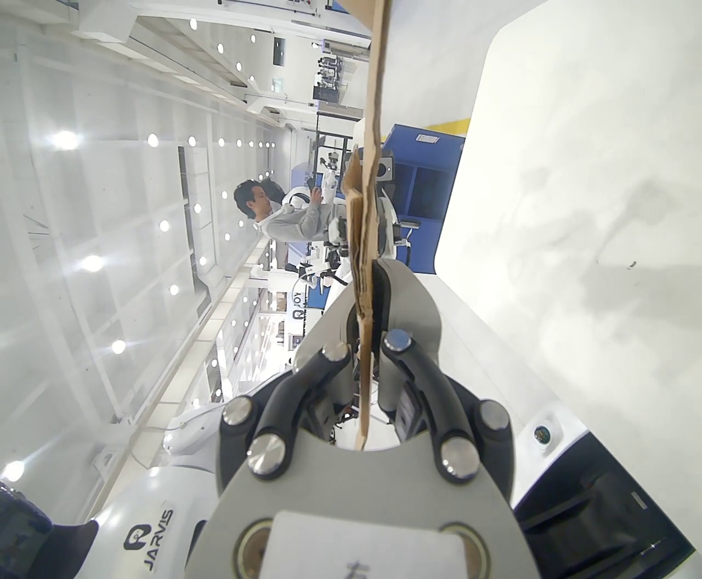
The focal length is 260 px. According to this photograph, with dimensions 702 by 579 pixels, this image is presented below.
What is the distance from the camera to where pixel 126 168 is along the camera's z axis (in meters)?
3.74

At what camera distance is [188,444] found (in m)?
0.48

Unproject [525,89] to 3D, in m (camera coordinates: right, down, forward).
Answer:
(0.302, -0.347, 0.472)

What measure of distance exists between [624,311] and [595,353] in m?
0.06

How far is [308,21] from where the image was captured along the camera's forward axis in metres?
4.29

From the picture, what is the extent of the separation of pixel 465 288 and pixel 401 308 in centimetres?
55.5

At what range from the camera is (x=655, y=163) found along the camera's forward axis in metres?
0.28

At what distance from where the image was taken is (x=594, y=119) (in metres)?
0.35

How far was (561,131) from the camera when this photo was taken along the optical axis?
1.302 feet

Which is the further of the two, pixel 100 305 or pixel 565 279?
pixel 100 305

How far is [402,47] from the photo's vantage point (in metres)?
3.39

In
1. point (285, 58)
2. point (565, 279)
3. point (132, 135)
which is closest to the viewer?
point (565, 279)

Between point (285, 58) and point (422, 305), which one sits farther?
point (285, 58)

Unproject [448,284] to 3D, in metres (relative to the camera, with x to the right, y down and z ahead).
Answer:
(0.227, 0.018, 0.678)

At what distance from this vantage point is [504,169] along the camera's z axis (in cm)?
51.4

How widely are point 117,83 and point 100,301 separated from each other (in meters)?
3.23

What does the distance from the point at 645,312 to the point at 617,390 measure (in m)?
0.10

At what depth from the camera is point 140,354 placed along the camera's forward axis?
4.01 metres

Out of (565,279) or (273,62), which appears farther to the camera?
(273,62)

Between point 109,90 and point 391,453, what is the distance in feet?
18.51

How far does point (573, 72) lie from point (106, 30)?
483.6 cm

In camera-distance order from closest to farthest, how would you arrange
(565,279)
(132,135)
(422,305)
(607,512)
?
(422,305) < (565,279) < (607,512) < (132,135)

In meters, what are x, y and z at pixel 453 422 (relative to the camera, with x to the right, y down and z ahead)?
(0.022, 0.035, 0.063)
